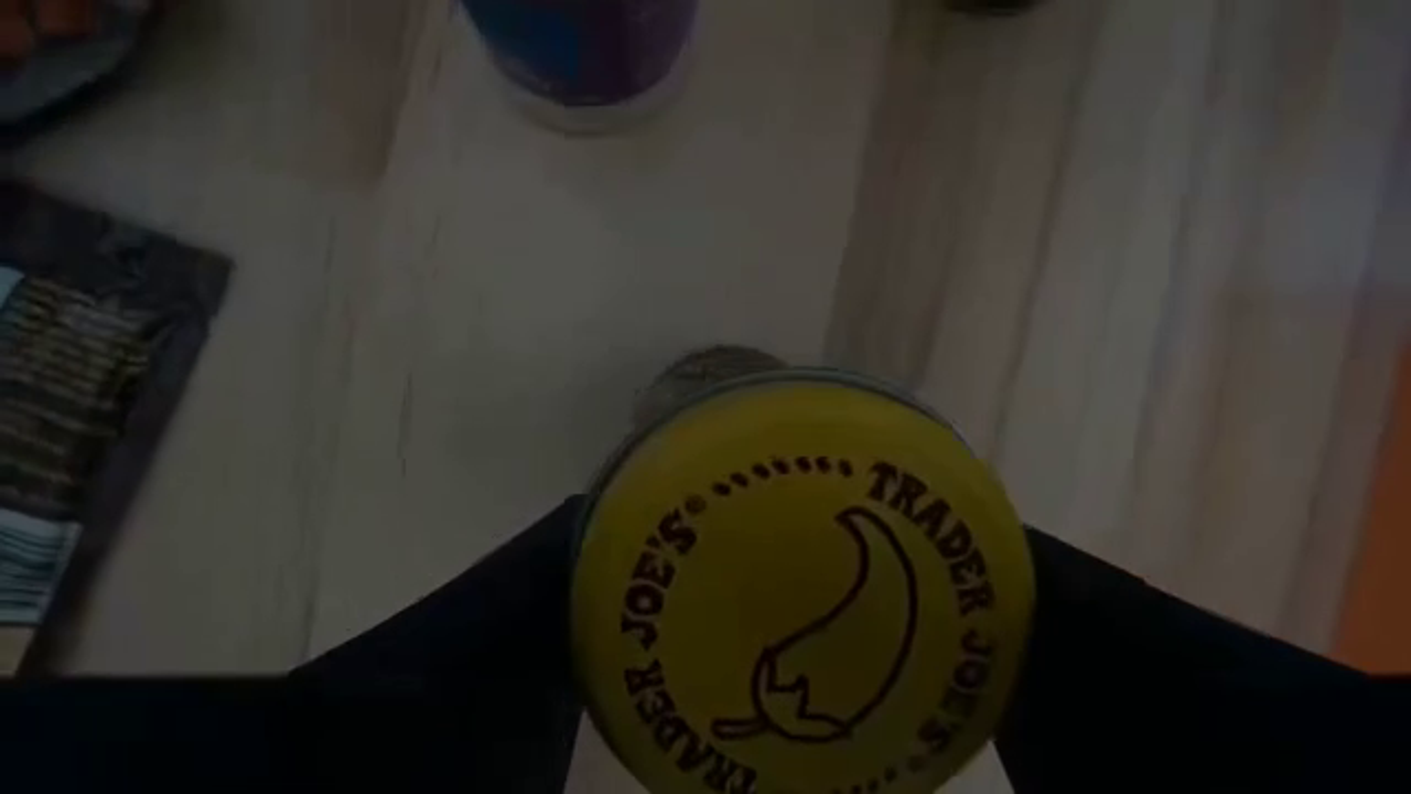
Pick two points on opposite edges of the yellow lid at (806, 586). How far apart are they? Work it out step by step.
Actual span ≈ 4.7 cm
Opposite edges: (574, 586), (1032, 586)
Span in pixels = 1032 - 574 = 458 px
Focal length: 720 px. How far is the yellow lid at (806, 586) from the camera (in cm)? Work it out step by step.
Depth = focal length · actual span / span in pixels = 720 · 4.7 / 458 = 7.4 cm
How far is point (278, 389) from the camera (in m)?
0.167
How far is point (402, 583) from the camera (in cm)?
17.4
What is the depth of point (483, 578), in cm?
7.7
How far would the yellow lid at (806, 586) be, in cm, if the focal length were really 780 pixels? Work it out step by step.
Depth = focal length · actual span / span in pixels = 780 · 4.7 / 458 = 8.0 cm
